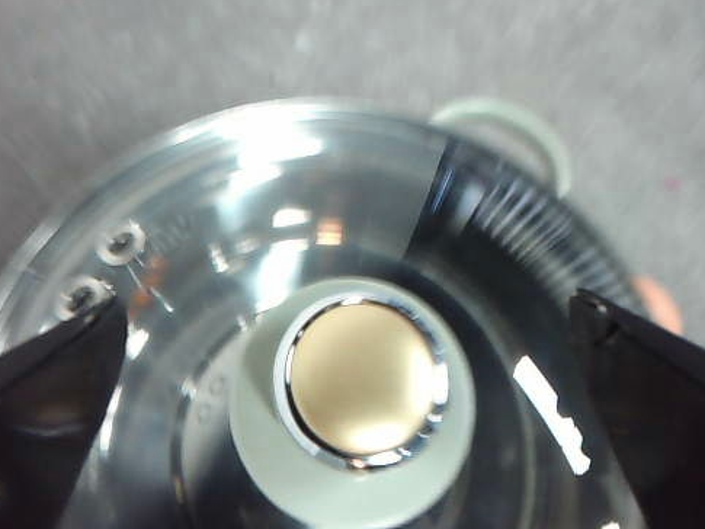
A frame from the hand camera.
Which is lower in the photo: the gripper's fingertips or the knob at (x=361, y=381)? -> The knob at (x=361, y=381).
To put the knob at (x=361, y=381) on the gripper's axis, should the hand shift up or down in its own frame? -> Down.
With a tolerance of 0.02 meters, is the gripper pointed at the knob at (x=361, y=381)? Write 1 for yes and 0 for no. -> 0
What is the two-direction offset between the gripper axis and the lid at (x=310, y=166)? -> 0.017 meters to the left, 0.020 meters down.
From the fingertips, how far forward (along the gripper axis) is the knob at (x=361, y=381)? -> 0.029 meters.
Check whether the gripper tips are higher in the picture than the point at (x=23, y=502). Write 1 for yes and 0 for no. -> 1.
